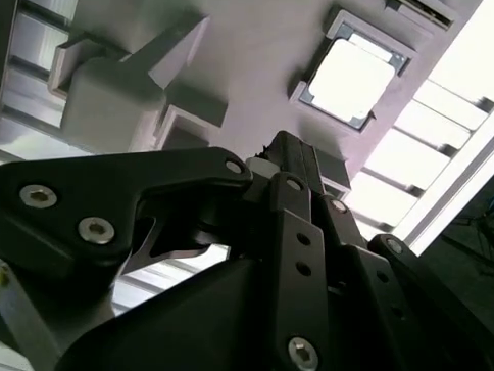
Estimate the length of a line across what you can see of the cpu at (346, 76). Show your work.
Actual span ≈ 4.2 cm
Endpoints: (322, 62), (379, 96)
Apparent span = sqrt((379 - 322)^2 + (96 - 62)^2) = 66 px
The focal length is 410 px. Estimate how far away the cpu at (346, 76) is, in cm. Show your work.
Distance = focal length * actual span / apparent span = 410 * 4.2 / 66 = 26.1 cm
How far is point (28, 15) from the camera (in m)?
0.26
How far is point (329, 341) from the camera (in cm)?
7.0
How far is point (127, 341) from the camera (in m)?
0.06
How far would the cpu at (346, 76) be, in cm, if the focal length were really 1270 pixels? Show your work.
Distance = focal length * actual span / apparent span = 1270 * 4.2 / 66 = 80.8 cm
